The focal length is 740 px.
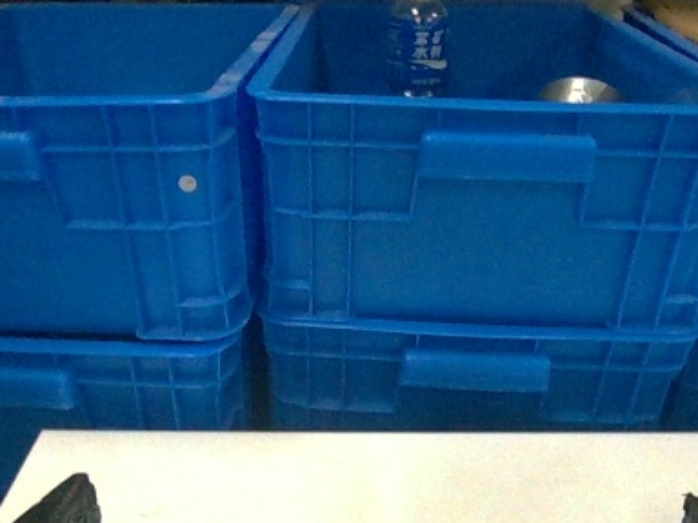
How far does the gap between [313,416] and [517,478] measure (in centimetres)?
17.0

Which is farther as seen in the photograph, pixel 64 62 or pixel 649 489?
pixel 64 62

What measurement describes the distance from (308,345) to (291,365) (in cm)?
2.5

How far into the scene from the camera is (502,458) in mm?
464

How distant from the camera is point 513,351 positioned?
1.694 ft

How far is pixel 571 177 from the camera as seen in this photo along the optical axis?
0.447 metres

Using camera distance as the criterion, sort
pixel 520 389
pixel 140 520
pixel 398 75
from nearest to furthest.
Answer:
pixel 140 520
pixel 520 389
pixel 398 75

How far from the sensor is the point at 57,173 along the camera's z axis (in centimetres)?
43.0

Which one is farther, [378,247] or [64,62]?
[64,62]

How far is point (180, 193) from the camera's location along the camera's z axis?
43.8 cm

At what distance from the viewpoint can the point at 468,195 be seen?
1.537 ft

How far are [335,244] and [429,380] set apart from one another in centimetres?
11.8

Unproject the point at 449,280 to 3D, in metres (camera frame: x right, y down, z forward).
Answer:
(0.068, 0.013, 0.500)

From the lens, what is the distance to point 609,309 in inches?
19.95

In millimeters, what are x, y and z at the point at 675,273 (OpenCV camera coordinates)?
(218, 8, 495)

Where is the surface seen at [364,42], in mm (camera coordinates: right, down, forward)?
(16, -236, 816)

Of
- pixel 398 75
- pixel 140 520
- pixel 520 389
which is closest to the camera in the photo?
pixel 140 520

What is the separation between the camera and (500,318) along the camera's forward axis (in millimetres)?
512

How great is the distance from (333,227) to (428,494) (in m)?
0.180

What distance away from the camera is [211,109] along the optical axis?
414 mm

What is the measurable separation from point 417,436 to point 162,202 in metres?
0.222

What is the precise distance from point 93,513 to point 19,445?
48.5 cm
